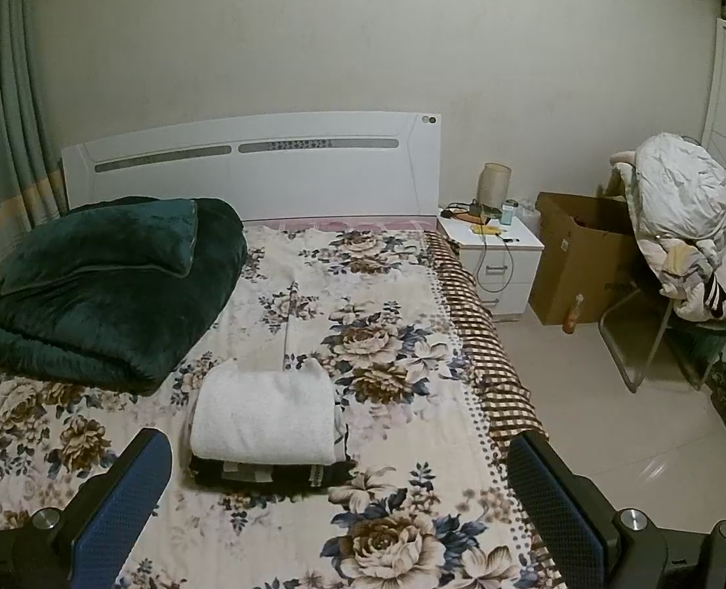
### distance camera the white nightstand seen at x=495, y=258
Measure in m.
approx. 1.74 metres

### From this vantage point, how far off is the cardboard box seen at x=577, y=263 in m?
approx. 1.77 metres

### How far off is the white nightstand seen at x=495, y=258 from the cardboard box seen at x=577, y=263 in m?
approx. 0.46 metres

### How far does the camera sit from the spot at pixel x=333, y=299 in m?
approx. 1.28 metres

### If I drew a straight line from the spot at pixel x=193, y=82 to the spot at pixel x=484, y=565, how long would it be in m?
approx. 1.93 metres

